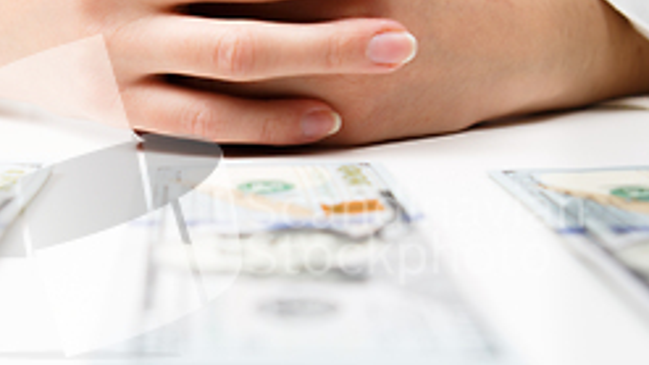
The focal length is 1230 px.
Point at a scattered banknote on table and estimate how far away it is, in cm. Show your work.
Position in the image: (298, 287)
Endpoints: (130, 271), (492, 329)
Size in the image = √((492 - 130)² + (329 - 271)²) = 367 px
Real size ≈ 7.1 cm
Distance = focal length · real size / size in the image = 1230 · 7.1 / 367 = 23.8 cm
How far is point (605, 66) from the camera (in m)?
0.385
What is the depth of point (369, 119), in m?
0.341
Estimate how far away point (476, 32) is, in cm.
34.7
